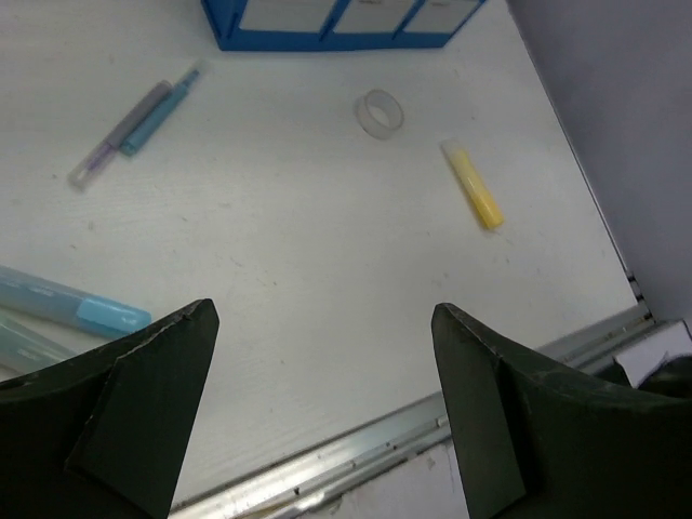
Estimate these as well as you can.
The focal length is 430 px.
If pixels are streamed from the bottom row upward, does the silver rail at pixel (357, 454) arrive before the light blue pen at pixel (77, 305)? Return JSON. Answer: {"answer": "yes"}
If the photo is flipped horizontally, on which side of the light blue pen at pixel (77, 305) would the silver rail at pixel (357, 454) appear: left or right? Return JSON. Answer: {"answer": "left"}
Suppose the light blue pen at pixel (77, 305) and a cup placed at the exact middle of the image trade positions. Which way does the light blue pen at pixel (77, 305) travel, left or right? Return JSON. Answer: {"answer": "right"}
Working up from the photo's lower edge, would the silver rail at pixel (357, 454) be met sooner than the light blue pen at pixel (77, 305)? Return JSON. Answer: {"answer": "yes"}
